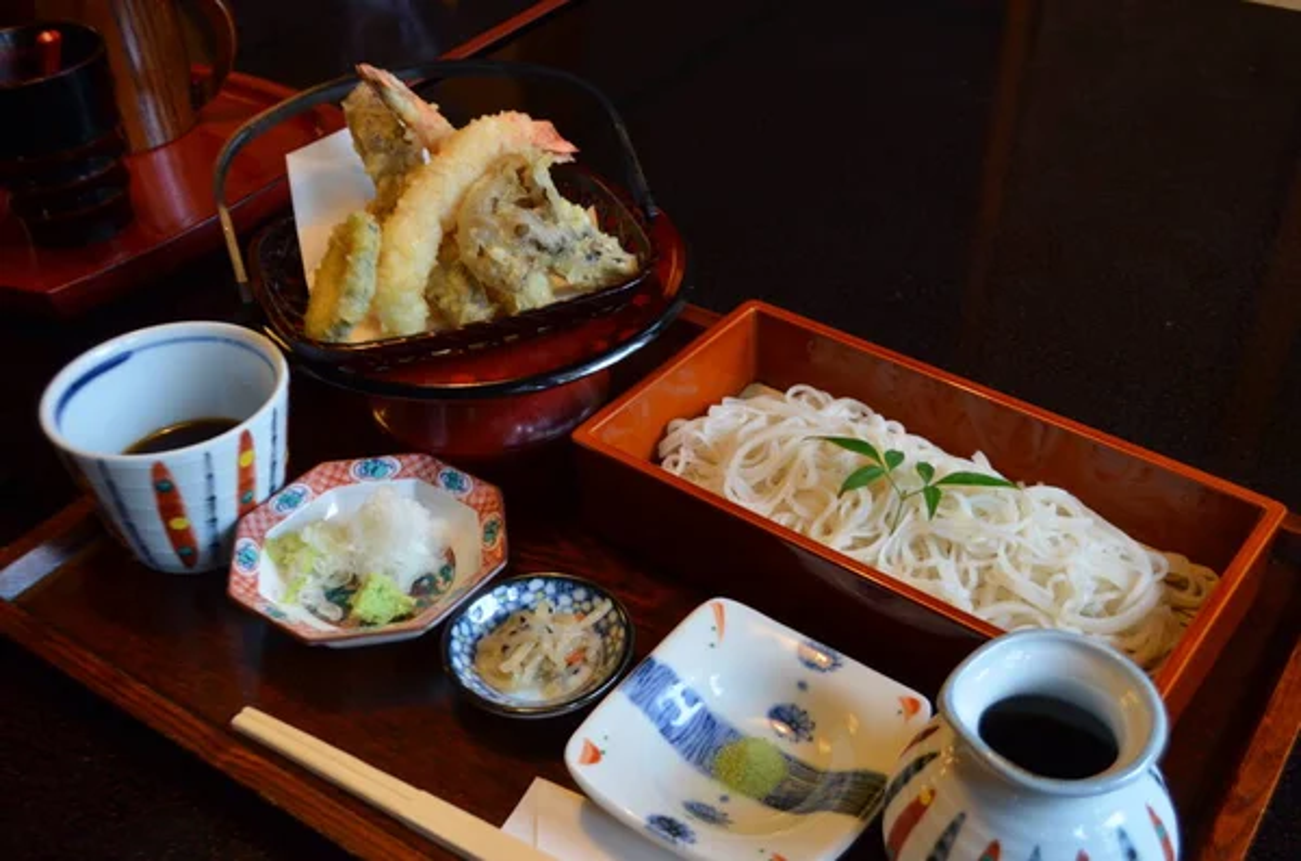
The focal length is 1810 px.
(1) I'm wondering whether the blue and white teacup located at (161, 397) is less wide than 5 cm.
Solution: No.
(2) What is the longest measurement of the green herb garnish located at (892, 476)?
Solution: Roughly 6.9 cm.
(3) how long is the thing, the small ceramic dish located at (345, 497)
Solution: Roughly 9.6 cm.
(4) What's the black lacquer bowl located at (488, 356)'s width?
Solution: Roughly 15.4 cm.
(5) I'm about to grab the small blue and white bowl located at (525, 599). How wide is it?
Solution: Roughly 6.2 cm.
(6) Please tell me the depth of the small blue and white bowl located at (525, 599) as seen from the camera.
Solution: Roughly 60.2 cm.
